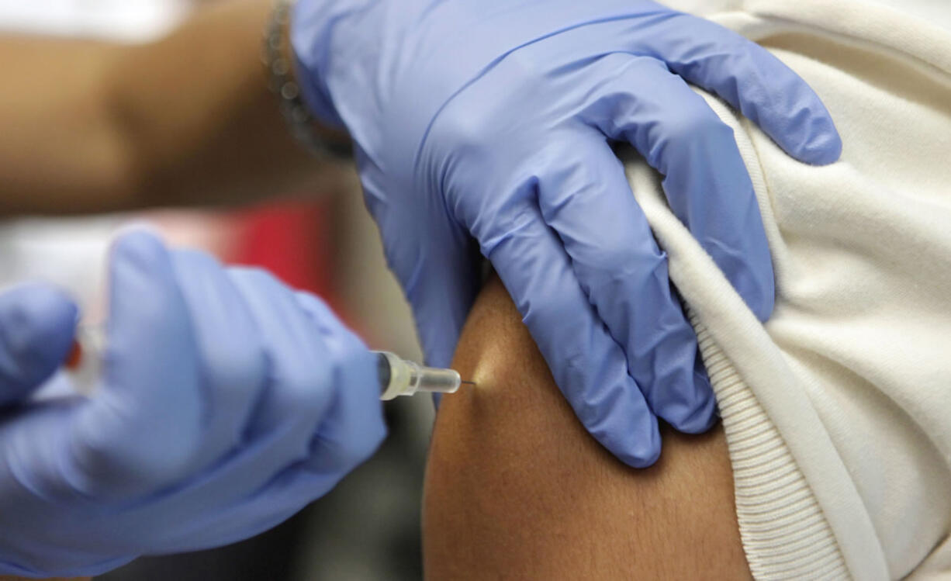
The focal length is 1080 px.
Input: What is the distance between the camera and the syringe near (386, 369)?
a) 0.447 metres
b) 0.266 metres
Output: b)
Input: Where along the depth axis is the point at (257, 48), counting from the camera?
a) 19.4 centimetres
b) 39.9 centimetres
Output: b)
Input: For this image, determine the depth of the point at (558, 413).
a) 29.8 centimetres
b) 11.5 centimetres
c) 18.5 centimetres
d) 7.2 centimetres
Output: a)
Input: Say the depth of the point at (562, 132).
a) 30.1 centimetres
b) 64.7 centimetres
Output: a)
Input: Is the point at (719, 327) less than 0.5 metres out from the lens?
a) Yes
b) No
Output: a)
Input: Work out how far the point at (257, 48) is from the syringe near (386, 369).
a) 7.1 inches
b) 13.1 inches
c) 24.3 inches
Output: a)
